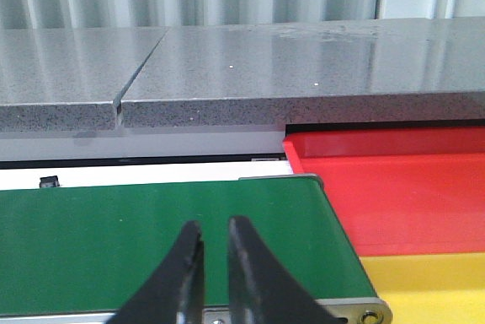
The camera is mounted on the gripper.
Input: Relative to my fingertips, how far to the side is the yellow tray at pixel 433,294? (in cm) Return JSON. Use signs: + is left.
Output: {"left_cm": -17.4}
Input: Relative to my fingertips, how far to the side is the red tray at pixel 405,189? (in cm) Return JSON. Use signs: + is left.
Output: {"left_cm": -21.8}
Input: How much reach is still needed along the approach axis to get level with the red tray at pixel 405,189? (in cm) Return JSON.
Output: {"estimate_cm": 32.2}
